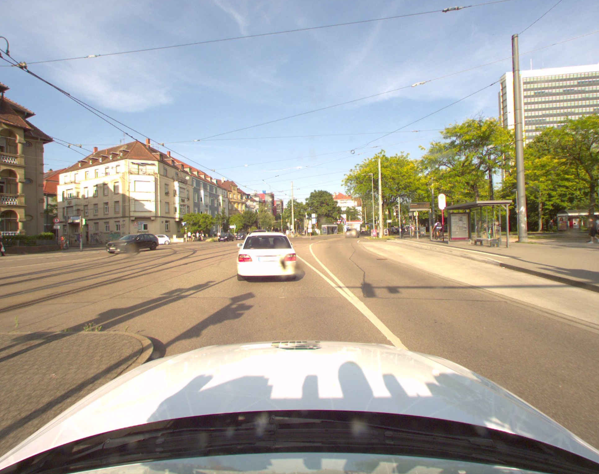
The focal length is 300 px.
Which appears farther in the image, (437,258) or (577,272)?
(437,258)

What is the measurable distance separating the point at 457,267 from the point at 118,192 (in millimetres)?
54434

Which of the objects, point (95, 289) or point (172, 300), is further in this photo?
point (95, 289)

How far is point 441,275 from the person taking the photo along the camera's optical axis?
963 centimetres

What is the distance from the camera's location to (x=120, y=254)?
22183 mm

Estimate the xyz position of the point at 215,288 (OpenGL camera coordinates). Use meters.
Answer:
(-2.21, -1.34, -7.94)

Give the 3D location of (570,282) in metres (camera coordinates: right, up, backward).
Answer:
(6.37, -1.05, -7.32)

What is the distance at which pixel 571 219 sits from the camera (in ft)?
140

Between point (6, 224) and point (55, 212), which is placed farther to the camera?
point (55, 212)

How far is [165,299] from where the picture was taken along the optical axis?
22.3 ft

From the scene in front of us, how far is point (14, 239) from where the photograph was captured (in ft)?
85.9

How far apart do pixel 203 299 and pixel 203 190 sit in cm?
6767

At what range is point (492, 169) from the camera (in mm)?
24871

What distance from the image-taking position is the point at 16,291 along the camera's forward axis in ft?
26.5

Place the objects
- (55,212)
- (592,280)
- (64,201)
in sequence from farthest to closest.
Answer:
(55,212) > (64,201) > (592,280)

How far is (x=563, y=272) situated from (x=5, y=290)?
15471 mm

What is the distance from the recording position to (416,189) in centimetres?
4691

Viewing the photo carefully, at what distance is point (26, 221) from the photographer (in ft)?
103

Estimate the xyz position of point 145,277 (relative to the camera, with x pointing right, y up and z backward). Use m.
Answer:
(-5.13, -1.34, -9.94)

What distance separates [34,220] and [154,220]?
66.9ft

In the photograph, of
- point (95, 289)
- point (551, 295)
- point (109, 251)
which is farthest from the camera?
point (109, 251)

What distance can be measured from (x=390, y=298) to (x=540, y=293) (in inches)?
128

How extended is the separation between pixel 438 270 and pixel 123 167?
54.2 metres
